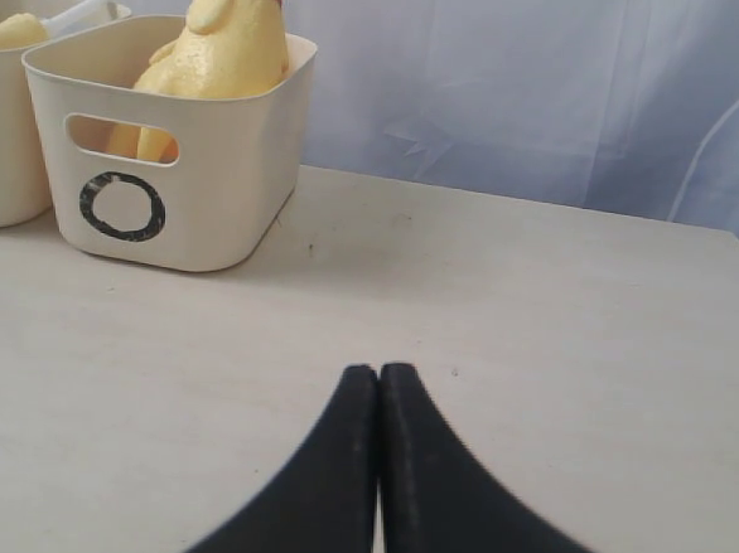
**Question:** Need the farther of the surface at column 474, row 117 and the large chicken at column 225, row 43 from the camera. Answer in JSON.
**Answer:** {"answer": "surface at column 474, row 117"}

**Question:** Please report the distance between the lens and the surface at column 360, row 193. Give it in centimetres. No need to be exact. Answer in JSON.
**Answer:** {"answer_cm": 65}

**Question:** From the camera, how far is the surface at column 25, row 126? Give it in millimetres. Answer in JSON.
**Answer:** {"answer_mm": 472}

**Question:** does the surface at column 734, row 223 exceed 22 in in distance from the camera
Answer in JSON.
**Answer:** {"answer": true}

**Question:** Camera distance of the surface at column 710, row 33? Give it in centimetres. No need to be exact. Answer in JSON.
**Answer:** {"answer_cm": 66}

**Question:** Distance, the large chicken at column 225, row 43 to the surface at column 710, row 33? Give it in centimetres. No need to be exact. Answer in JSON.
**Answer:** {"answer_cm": 53}

